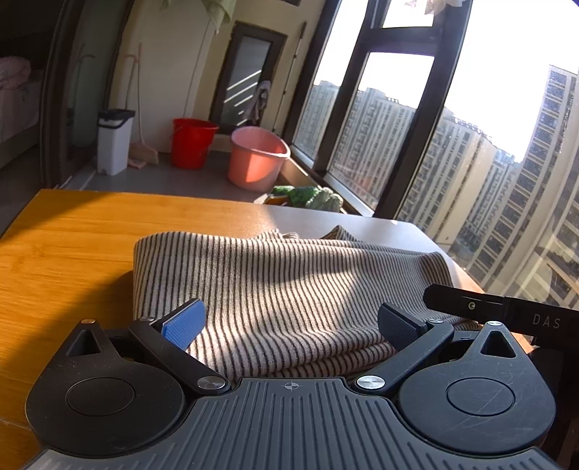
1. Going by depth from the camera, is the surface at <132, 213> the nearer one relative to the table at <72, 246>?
Nope.
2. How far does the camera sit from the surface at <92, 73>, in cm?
About 123.3 centimeters.
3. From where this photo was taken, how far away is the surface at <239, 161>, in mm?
About 1717 millimeters.
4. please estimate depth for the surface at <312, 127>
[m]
About 1.978 meters.
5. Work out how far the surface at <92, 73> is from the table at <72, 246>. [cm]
About 197.0 centimeters.
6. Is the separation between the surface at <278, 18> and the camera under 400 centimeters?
Yep.
